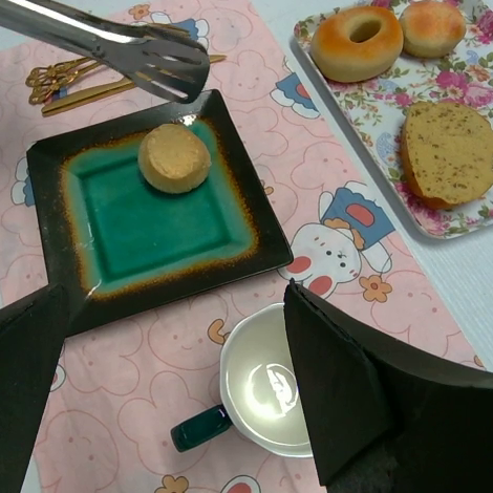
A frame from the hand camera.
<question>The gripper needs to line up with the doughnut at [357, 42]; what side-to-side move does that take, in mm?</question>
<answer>180 mm to the right</answer>
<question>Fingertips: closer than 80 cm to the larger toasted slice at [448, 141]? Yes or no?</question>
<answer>yes</answer>
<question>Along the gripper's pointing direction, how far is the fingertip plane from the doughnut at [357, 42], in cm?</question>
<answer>36.6 cm</answer>
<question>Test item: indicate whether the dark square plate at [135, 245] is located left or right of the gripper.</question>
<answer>left</answer>
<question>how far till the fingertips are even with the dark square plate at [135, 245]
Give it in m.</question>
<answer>0.156 m</answer>
